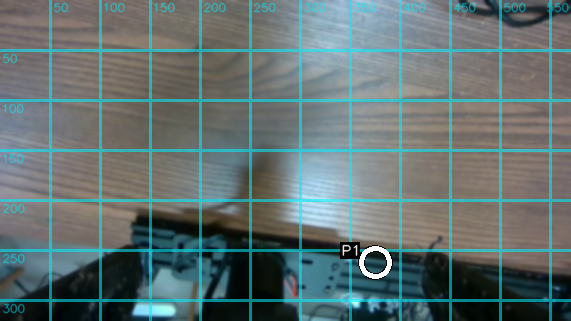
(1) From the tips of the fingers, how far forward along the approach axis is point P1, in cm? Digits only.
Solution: 19.6
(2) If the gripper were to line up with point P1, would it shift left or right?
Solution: right
